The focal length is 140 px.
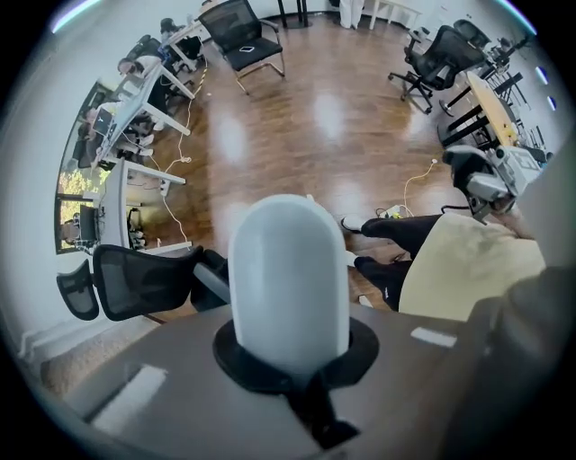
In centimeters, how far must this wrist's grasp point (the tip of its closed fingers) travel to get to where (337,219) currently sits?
107.5

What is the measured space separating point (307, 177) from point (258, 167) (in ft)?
1.473

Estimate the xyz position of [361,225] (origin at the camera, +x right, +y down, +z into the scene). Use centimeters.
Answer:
(56.7, 0.4, 102.6)

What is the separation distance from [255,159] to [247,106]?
2.260 feet

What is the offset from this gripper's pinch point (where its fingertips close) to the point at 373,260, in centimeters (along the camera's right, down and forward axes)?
(56.5, 19.0, 74.3)

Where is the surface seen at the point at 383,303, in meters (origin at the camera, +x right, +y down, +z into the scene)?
(0.914, 0.768, 1.078)

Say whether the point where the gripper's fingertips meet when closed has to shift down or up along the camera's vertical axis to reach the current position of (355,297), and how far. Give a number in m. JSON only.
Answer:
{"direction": "down", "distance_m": 0.628}

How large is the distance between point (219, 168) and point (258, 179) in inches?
17.97

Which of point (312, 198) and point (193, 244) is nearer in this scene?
point (312, 198)

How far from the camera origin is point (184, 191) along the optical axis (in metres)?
1.273

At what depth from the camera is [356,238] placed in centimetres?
109.9

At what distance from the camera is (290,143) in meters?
1.121

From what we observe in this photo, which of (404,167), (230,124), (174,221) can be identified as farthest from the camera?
(174,221)

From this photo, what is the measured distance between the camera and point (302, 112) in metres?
1.090

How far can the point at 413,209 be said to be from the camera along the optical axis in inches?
40.02

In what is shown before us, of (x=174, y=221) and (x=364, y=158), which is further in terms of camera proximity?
(x=174, y=221)

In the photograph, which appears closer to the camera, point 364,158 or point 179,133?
point 364,158

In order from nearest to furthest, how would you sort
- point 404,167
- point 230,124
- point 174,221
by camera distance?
point 404,167
point 230,124
point 174,221

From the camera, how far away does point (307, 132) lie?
1097 mm

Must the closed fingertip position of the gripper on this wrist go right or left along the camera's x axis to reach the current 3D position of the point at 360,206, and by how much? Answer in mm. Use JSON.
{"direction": "right", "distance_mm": 583}

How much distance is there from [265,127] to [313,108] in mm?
513

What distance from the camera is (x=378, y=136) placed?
1021 millimetres

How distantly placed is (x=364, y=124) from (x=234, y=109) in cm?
137.5

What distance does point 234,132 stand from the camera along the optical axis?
3.859 feet

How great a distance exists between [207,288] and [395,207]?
1.578 metres

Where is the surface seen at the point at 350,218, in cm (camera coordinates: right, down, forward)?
(48.9, -5.5, 106.2)

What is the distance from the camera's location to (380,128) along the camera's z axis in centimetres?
101.1
